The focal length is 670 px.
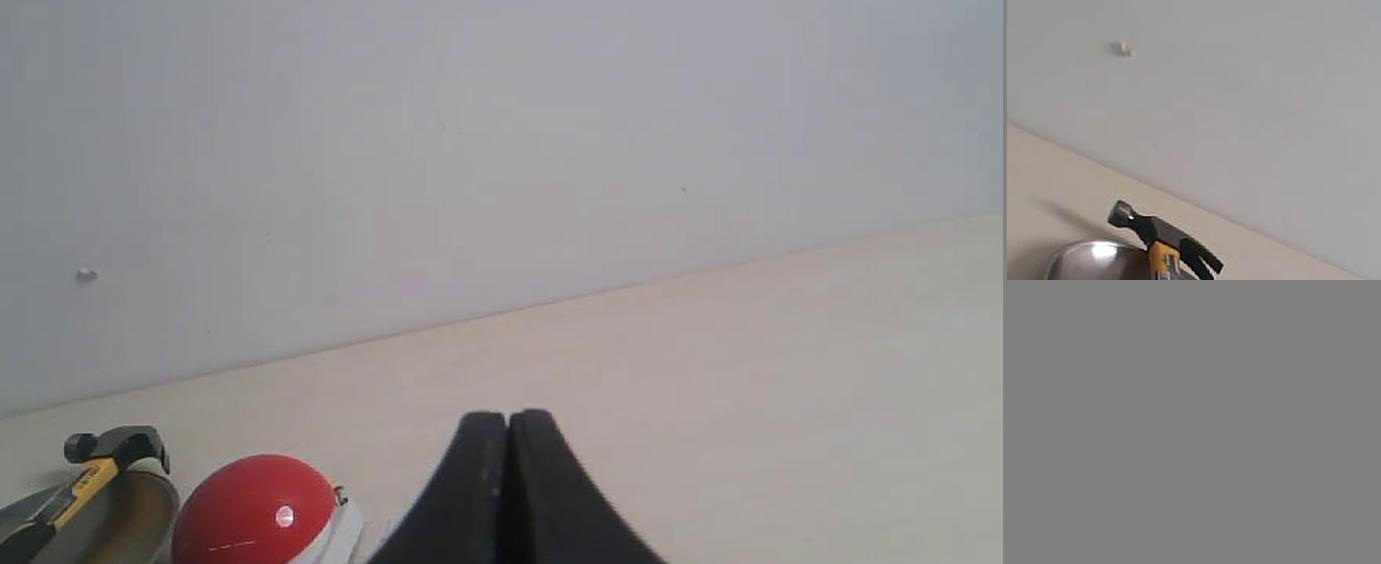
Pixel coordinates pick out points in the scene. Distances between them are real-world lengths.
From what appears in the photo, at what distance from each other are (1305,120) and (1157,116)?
16.0 cm

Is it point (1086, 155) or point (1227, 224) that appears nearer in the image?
point (1086, 155)

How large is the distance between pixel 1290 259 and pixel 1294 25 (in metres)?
0.275

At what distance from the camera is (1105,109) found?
26.99 inches

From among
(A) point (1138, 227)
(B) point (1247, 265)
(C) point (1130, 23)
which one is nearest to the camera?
(A) point (1138, 227)

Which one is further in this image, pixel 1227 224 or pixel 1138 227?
pixel 1227 224

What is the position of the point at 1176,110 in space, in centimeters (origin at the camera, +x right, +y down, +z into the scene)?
(-1.9, -3.0, 69.9)

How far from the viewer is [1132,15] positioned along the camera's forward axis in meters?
0.640

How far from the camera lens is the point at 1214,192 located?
29.82 inches

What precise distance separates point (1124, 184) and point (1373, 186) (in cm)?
28.9

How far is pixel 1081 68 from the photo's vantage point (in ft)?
2.164

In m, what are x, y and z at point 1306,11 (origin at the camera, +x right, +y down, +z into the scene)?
(0.109, -0.124, 0.666)

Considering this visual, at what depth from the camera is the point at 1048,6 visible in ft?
2.042

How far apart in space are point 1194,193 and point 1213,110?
4.15 inches

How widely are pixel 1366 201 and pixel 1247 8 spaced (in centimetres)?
28.4

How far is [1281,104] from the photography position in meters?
0.713

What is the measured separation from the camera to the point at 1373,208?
79.9 centimetres

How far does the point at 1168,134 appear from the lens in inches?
28.00

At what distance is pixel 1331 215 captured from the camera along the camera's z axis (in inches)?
31.37

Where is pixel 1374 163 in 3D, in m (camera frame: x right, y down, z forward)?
(0.202, 0.027, 0.767)

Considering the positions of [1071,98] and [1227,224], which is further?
[1227,224]

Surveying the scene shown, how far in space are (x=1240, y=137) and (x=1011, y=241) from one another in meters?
0.303

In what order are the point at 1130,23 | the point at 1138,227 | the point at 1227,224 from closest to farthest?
the point at 1138,227 < the point at 1130,23 < the point at 1227,224
